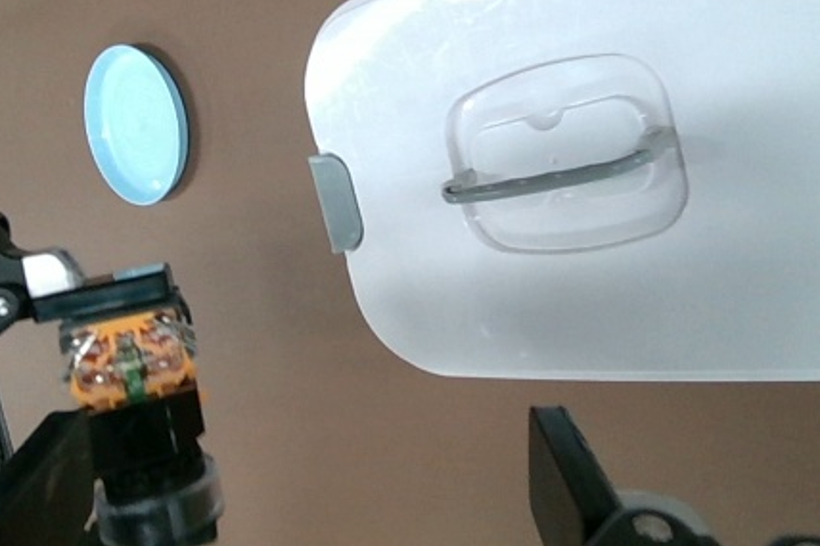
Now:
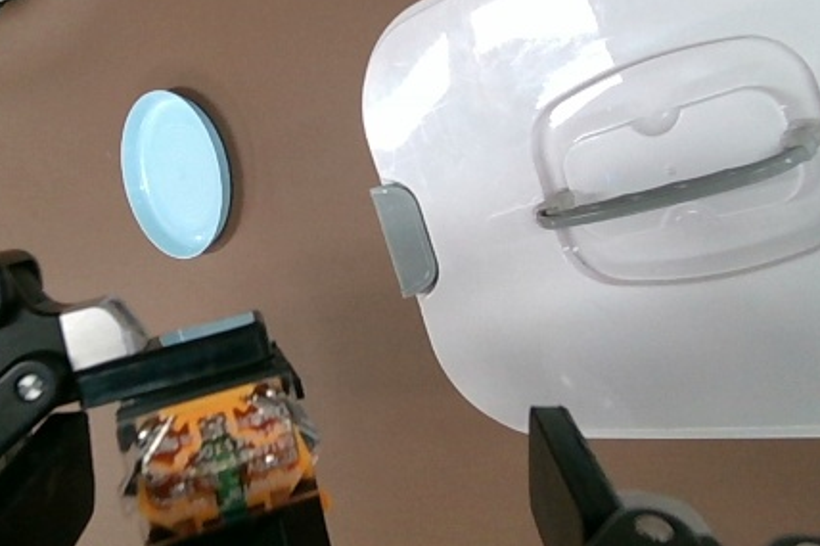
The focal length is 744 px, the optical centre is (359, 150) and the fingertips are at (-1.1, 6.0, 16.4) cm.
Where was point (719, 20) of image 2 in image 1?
[599, 38]
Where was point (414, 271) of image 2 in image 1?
[343, 230]
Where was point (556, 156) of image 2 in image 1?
[465, 140]
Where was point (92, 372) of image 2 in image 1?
[44, 299]
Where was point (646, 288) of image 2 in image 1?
[530, 256]
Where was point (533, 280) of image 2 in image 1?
[440, 244]
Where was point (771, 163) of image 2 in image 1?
[624, 162]
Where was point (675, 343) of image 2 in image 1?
[549, 302]
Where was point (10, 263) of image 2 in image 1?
out of view
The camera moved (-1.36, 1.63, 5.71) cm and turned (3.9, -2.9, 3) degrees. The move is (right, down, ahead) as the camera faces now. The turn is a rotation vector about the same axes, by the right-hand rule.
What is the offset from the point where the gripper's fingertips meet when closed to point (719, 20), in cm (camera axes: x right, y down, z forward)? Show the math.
In image 1: (599, 38)
Lens distortion: small
With the camera's turn undone = (599, 38) rotated by (-3.9, 2.9, -3) degrees = (634, 74)
Shift in x = 634 − 719 = -85 px
Pixels from centre = 634 − 359 = 275 px
Depth = (focal length × move right − pixels from centre × move ahead) ÷ shift = (744 × (-1.36) − 275 × 5.71) ÷ (-85) = (-1011.84 − 1570.25) ÷ (-85) = -2582.09 ÷ (-85) = 30.4 cm
Right of the camera ≈ 14.9 cm
Down from the camera ≈ -5.4 cm
From the fingertips = (right, down, depth) − fingertips = (14.9, -5.4, 30.4) − (-1.1, 6.0, 16.4) = (16.0, -11.4, 14.0) cm
Between the fingers? no
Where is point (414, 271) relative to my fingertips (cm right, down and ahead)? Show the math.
In image 1: (343, 230)
Lens distortion: small
With the camera's turn undone = (343, 230) rotated by (-3.9, 2.9, -3) degrees = (386, 281)
Shift in x = 386 − 414 = -28 px
Pixels from centre = 386 − 359 = 27 px
Depth = (focal length × move right − pixels from centre × move ahead) ÷ shift = (744 × (-1.36) − 27 × 5.71) ÷ (-28) = (-1011.84 − 154.17) ÷ (-28) = -1166.01 ÷ (-28) = 41.6 cm
Right of the camera = (x − centre x) × depth ÷ focal length = (414 − 359) × 41.6 ÷ 744 = 3.1 cm
Down from the camera = (y − centre y) × depth ÷ focal length = (271 − 150) × 41.6 ÷ 744 = 6.8 cm
From the fingertips = (right, down, depth) − fingertips = (3.1, 6.8, 41.6) − (-1.1, 6.0, 16.4) = (4.2, 0.8, 25.2) cm
Between the fingers? no
